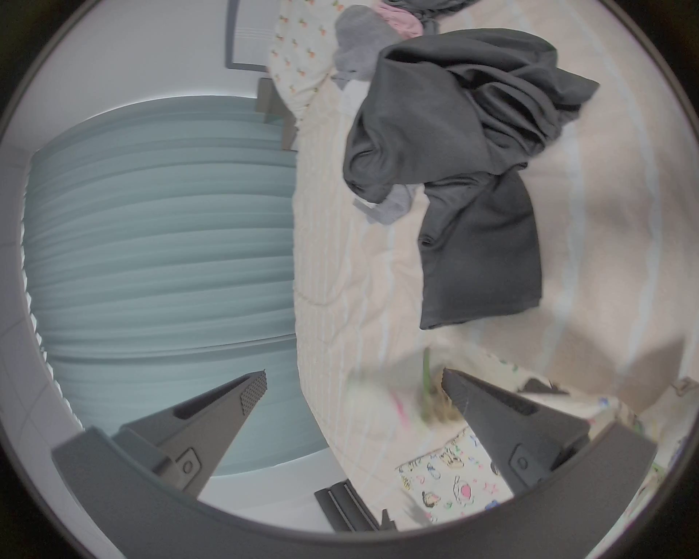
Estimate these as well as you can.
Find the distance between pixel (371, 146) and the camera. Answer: 17.1 centimeters
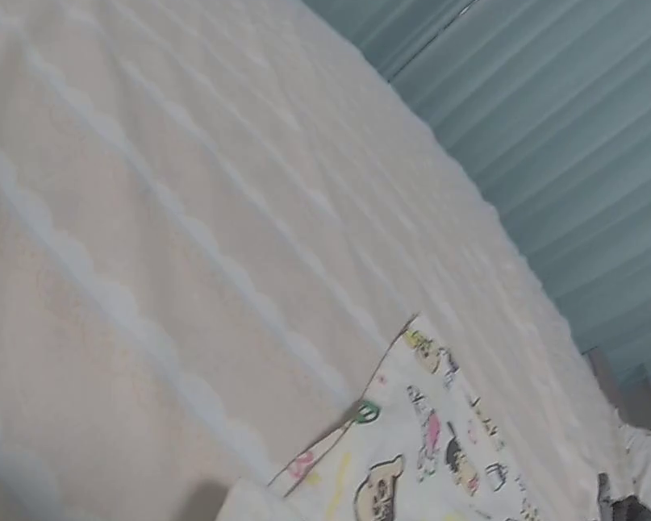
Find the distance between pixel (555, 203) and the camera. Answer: 140.3 centimeters
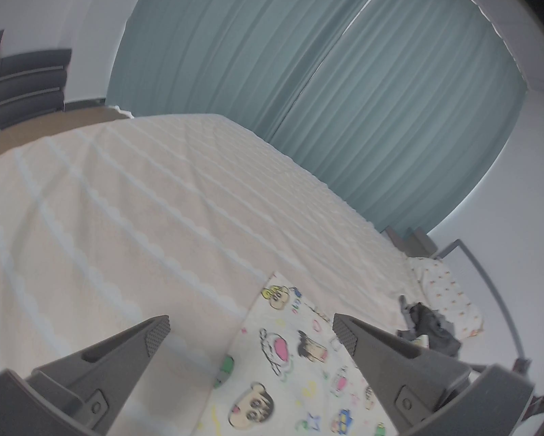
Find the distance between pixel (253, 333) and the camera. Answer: 18.9 centimeters
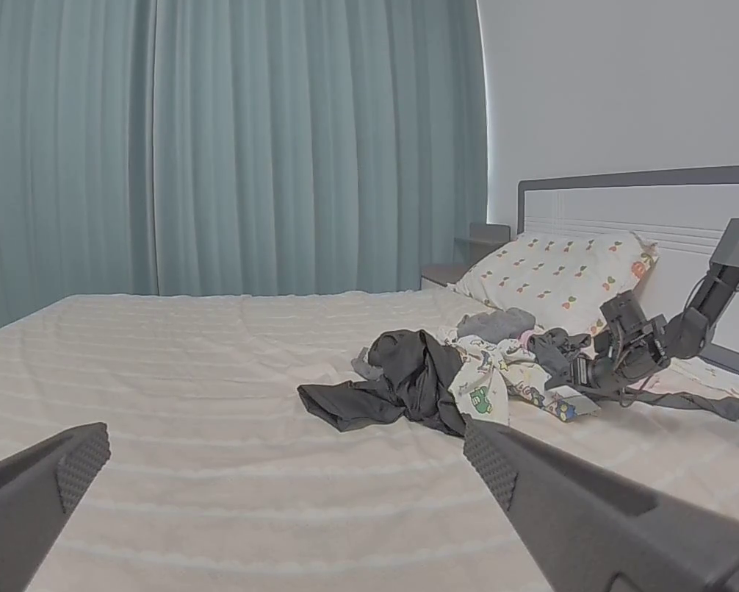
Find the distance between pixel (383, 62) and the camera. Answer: 165.6 centimeters
